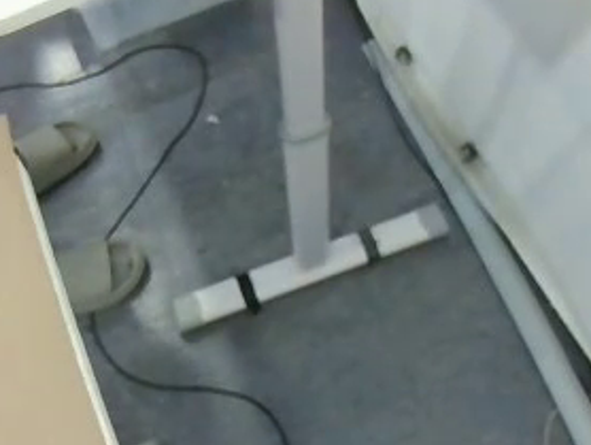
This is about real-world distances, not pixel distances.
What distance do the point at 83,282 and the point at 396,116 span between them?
2.063ft

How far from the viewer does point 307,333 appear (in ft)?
4.03

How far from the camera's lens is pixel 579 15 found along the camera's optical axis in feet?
2.66

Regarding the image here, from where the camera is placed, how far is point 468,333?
121.7 cm

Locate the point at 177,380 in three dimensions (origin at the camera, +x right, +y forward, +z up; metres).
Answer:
(-0.190, 1.202, -0.250)

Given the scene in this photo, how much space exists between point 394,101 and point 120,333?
2.108ft

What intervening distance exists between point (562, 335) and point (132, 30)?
1020 mm

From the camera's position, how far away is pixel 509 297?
1.20m

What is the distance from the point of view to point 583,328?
1.08m

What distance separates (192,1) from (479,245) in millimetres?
787

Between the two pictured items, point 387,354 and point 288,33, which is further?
point 387,354

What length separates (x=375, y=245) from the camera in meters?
1.26

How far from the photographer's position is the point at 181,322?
1237 millimetres

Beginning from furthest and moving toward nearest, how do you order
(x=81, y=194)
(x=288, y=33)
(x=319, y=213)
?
(x=81, y=194) > (x=319, y=213) > (x=288, y=33)

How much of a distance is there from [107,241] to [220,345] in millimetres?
283

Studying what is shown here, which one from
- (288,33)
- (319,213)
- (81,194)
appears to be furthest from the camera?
(81,194)

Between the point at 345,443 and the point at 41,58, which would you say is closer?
the point at 345,443

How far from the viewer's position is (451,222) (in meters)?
1.29

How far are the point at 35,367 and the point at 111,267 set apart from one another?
3.050 feet

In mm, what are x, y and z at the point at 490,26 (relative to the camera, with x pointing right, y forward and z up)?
(266, 1021, 276)

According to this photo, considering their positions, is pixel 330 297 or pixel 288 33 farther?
pixel 330 297

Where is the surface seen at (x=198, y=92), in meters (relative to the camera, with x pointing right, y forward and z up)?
(-0.184, 1.456, 0.252)

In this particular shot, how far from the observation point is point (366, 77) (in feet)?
4.70
